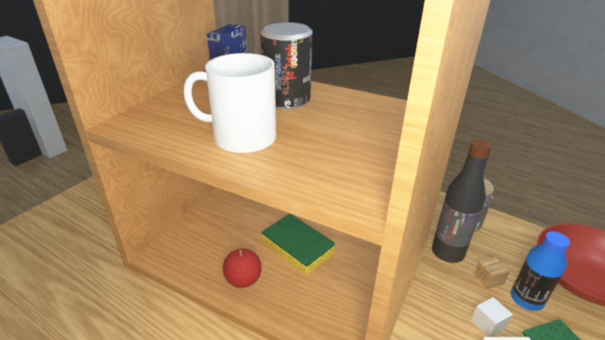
> Which lies at a shorter distance from the camera: the block at pixel (491, 317) or pixel (400, 241)?
(A) pixel (400, 241) (B) the block at pixel (491, 317)
A
> The sponge at pixel (298, 243) — depth?
(A) 0.715 m (B) 0.509 m
A
> Tell me how far into the scene the bowl at pixel (597, 266) sits, measured from the camera.
(A) 0.404 m (B) 0.740 m
B
> What's the z-distance of pixel (449, 177) from the camera?
(A) 9.281 m (B) 2.360 m (C) 18.405 m (D) 4.680 m
B
> If you measured from the camera, would pixel (88, 123) or pixel (367, 258) be closer?
(A) pixel (88, 123) (B) pixel (367, 258)
A
> What's the depth of pixel (30, 237) in this frame?
(A) 0.775 m (B) 0.375 m
A
> What distance is the can at pixel (289, 62) from the camera at?
(A) 0.979 m (B) 1.683 m (C) 0.332 m (D) 0.570 m
D
